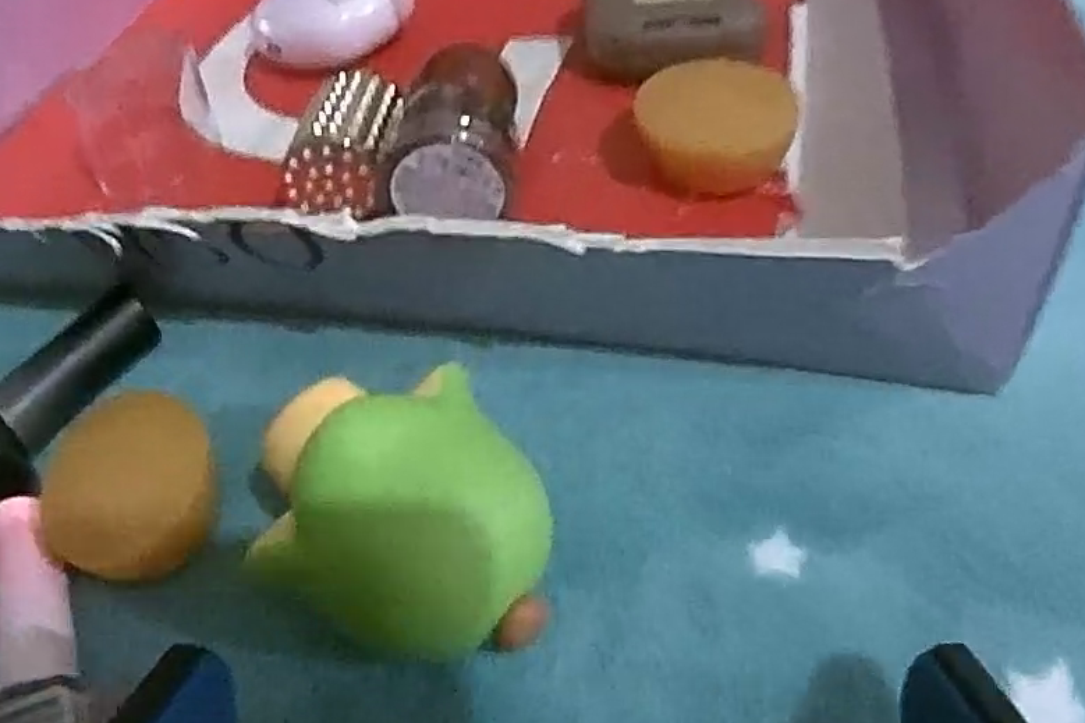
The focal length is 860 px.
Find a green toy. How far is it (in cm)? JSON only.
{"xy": [419, 531], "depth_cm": 11.3}
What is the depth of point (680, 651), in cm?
12.8
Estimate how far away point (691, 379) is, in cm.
15.9
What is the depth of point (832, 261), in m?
0.12
